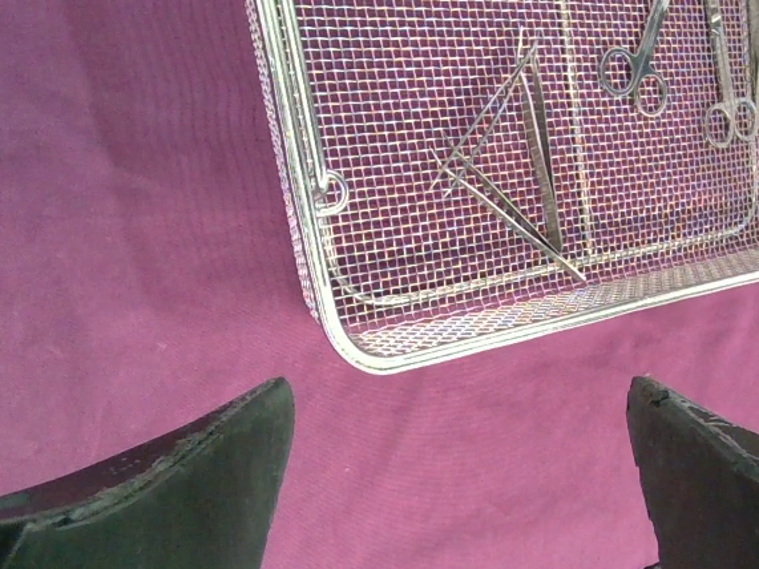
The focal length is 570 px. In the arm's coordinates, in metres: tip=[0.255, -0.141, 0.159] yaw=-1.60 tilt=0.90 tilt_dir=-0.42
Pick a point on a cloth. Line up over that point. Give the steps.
Cloth: pixel (100, 299)
Where the gripper would land: (368, 353)
Offset right in the picture ~ -0.098 m
Offset up in the picture ~ 0.022 m
Picture right, in the arm's axes = (cos(yaw), sin(yaw)) = (cos(-1.60), sin(-1.60)) = (-0.029, -1.000)
Picture up, in the arm's axes = (-sin(yaw), cos(yaw)) = (1.000, -0.029)
Move = offset right * picture right + offset up * picture up = -0.098 * (-0.029, -1.000) + 0.022 * (1.000, -0.029) = (0.025, 0.097) m
Goal = tip + move = (0.255, -0.141) + (0.025, 0.097) = (0.280, -0.044) m
Distance to move = sqrt(0.025**2 + 0.097**2) = 0.100 m
Lined up to begin with (within 0.02 m)? 0.100 >= 0.02, so no
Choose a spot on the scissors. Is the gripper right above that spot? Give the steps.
Scissors: pixel (637, 60)
Where the gripper would land: (368, 353)
Offset right in the picture ~ 0.184 m
Offset up in the picture ~ 0.161 m
Picture right, in the arm's axes = (cos(yaw), sin(yaw)) = (cos(-1.60), sin(-1.60)) = (-0.029, -1.000)
Picture up, in the arm's axes = (-sin(yaw), cos(yaw)) = (1.000, -0.029)
Move = offset right * picture right + offset up * picture up = 0.184 * (-0.029, -1.000) + 0.161 * (1.000, -0.029) = (0.156, -0.189) m
Goal = tip + move = (0.255, -0.141) + (0.156, -0.189) = (0.411, -0.330) m
Distance to move = sqrt(0.156**2 + (-0.189)**2) = 0.245 m
Lined up (within 0.02 m)? 0.245 >= 0.02, so no
